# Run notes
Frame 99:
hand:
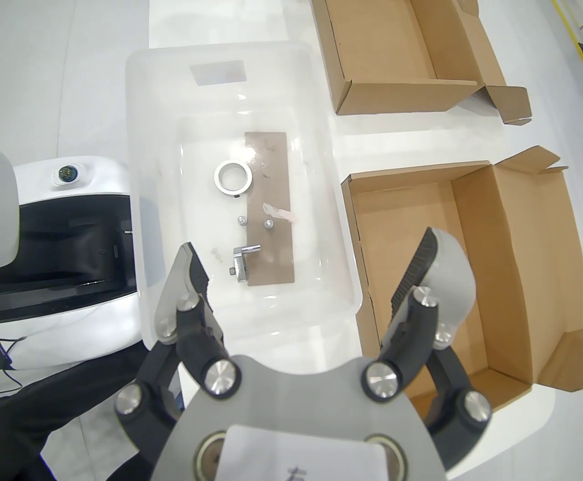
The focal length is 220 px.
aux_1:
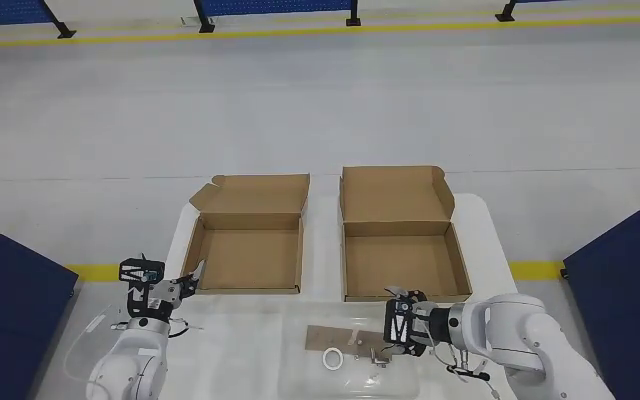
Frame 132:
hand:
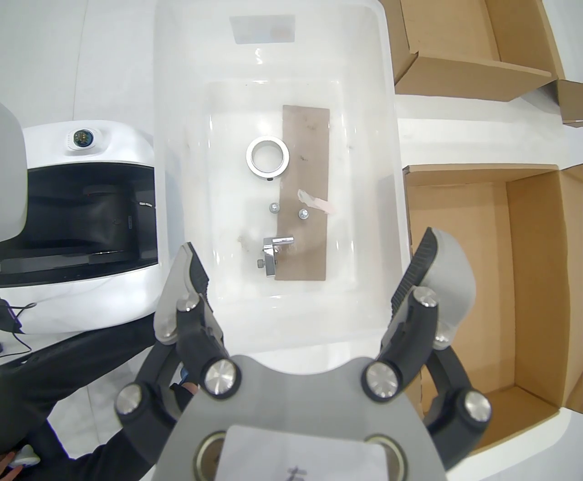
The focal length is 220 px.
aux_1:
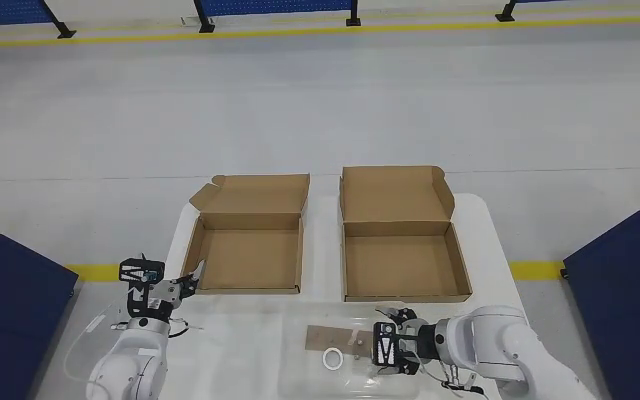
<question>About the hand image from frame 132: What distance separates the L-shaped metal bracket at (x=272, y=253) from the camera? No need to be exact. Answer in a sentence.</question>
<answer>From where the picture was taken, the L-shaped metal bracket at (x=272, y=253) is about 0.26 metres away.</answer>
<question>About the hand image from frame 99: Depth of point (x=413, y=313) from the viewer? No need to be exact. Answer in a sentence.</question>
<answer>Point (x=413, y=313) appears at a camera distance of 0.07 metres.</answer>
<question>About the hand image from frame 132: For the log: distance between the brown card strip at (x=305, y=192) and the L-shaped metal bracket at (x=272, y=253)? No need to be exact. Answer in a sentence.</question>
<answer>Between the brown card strip at (x=305, y=192) and the L-shaped metal bracket at (x=272, y=253), the distance is 0.09 metres.</answer>
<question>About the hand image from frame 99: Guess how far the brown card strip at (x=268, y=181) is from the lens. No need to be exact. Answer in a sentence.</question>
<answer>The brown card strip at (x=268, y=181) appears at a camera distance of 0.31 metres.</answer>
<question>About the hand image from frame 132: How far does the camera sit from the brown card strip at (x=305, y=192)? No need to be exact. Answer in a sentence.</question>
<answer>In camera coordinates, the brown card strip at (x=305, y=192) has a depth of 0.27 metres.</answer>
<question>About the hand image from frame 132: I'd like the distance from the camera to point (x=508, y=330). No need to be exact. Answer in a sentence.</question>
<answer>From the look of it, point (x=508, y=330) is 0.30 metres from the camera.</answer>
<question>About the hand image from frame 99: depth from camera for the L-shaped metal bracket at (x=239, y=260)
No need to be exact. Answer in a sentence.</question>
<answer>The range from the camera to the L-shaped metal bracket at (x=239, y=260) is 0.29 metres.</answer>
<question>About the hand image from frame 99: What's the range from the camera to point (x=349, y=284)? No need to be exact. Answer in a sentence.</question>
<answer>The z-distance from the camera to point (x=349, y=284) is 0.22 metres.</answer>
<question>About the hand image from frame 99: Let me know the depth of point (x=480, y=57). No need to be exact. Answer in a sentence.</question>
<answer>Along the camera's viewing axis, point (x=480, y=57) is 0.33 metres out.</answer>
